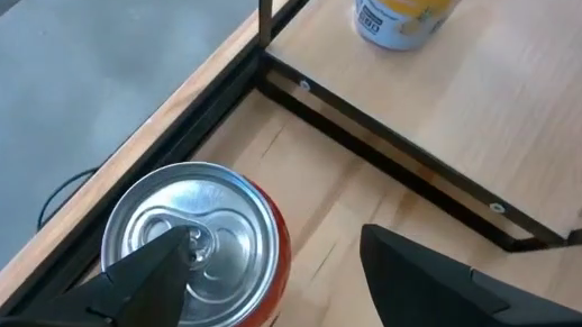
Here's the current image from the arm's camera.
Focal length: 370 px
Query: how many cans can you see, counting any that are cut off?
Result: two
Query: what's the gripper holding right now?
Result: nothing, its jaws are open
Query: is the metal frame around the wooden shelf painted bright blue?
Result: no, the metal frame is black.
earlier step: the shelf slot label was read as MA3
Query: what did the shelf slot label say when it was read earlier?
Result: the shelf slot label said MA3.
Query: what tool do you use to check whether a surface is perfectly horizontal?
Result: a spirit level
Query: Where's the red can at (203, 262) relative to you, gripper frame, all three ways, in centimeters? A rough figure will do. Return JSON. Count right and up and forward as positive.
Result: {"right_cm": -2, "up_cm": -1, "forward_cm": 0}
